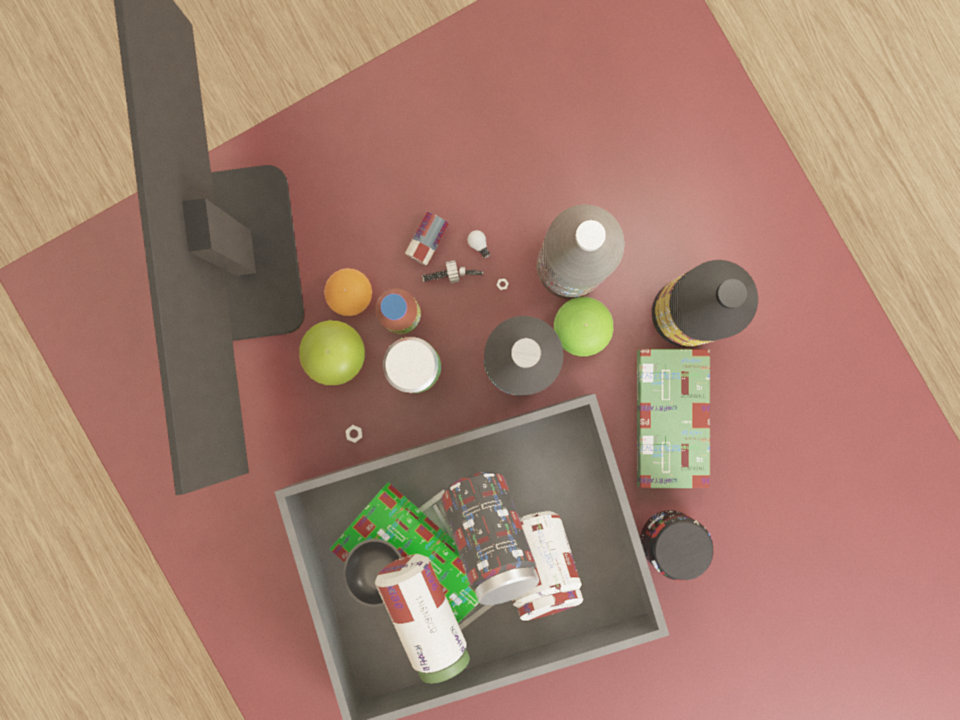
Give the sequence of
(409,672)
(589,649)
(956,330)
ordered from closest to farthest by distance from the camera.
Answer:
(589,649) → (409,672) → (956,330)

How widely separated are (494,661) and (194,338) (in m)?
0.585

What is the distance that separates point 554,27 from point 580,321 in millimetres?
394

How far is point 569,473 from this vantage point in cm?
164.0

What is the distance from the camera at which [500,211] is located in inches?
65.06

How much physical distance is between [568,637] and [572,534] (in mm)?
131

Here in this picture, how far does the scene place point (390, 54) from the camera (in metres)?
1.658

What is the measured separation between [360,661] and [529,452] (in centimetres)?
34.4

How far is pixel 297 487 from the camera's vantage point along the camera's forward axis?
1523 millimetres

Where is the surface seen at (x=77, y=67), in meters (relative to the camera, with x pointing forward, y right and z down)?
(2.455, -0.774, -0.563)

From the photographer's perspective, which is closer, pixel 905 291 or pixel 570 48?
pixel 570 48

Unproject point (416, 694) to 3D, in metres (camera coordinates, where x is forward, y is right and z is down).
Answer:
(1.570, -0.078, 0.411)

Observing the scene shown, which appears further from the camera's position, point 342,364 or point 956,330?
point 956,330

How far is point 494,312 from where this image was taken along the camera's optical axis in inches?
64.91

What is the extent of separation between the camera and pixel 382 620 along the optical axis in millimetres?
1635

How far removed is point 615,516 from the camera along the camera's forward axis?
5.374 ft

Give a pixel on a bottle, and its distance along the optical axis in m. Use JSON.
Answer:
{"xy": [523, 355], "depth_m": 1.336}

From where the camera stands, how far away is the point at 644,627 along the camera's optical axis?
5.100 feet
